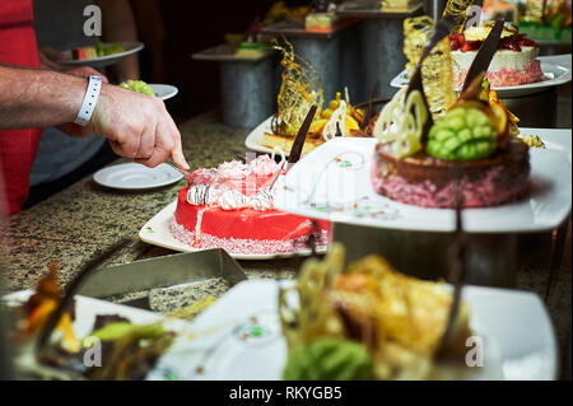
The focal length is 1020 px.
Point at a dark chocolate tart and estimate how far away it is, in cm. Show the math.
Position in the image: (447, 175)
Edge pixels: (372, 180), (529, 176)
Apparent size = √((529 − 372)² + (180 − 176)²) = 157 px
True size ≈ 20.0 cm
Depth = focal length × true size / apparent size = 1020 × 20.0 / 157 = 129.9 cm
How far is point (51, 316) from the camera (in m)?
1.177
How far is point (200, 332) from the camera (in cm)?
122.5
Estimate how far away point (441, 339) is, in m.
1.108
